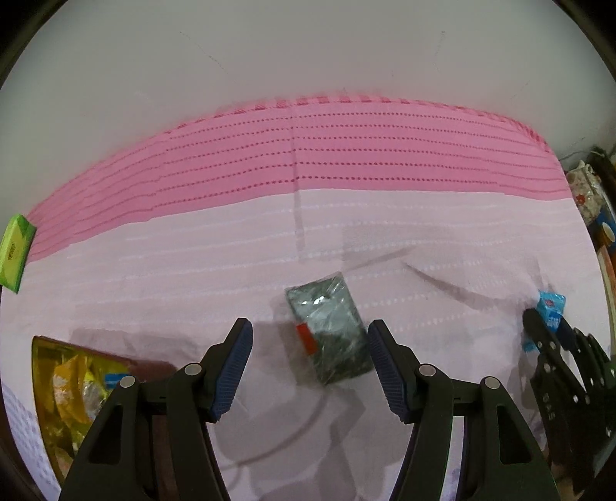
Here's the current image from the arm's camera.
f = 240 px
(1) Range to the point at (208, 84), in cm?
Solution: Approximately 20.8 centimeters.
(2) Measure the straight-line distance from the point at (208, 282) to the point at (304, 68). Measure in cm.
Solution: Approximately 25.9 centimeters.
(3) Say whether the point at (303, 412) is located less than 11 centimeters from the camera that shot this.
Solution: Nope.
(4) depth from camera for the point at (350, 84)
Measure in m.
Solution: Approximately 0.238 meters.
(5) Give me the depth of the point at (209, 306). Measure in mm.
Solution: Approximately 166 millimeters.
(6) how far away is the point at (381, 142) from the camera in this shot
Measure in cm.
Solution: Approximately 23.6 centimeters.
